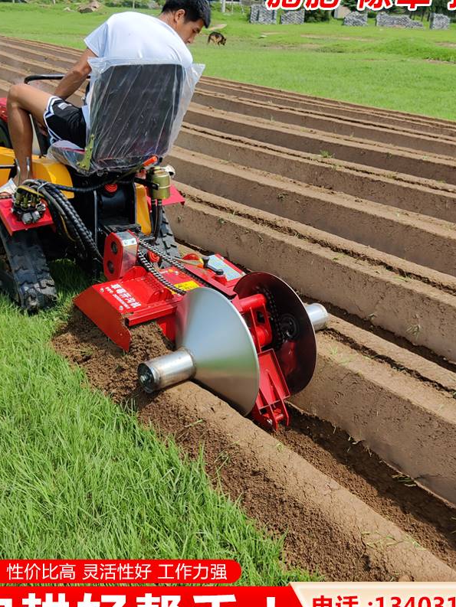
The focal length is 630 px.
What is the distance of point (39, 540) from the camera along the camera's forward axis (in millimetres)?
2103

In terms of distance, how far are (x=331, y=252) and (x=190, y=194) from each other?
1.60m

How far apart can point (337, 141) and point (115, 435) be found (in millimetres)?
4583

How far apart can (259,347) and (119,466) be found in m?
0.86

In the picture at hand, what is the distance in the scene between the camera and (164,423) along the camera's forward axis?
2.69 m

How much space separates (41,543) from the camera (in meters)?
2.09

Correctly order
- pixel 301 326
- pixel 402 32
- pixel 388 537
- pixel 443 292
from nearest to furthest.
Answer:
pixel 388 537
pixel 301 326
pixel 443 292
pixel 402 32

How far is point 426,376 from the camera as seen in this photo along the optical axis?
3054 mm

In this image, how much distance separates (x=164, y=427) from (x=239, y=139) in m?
4.62

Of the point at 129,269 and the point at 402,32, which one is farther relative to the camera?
the point at 402,32

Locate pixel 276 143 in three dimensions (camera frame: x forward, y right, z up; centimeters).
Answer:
(673, 52, 171)

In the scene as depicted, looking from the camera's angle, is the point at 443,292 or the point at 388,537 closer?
the point at 388,537

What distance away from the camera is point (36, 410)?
2.71 meters

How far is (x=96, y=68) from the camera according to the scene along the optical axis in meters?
2.87

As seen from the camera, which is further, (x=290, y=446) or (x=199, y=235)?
(x=199, y=235)

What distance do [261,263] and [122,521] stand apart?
2490mm

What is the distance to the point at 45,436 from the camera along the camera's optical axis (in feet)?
8.43

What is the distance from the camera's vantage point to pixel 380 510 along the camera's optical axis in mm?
2690

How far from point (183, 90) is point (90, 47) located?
474mm

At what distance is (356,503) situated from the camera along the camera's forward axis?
2.25m

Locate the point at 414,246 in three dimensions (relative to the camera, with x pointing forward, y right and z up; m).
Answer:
(4.34, 1.29, 0.39)

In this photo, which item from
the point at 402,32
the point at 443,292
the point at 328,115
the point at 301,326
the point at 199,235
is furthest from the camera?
the point at 402,32

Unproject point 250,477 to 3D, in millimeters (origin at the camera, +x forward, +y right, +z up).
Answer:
(2398, 84, -656)
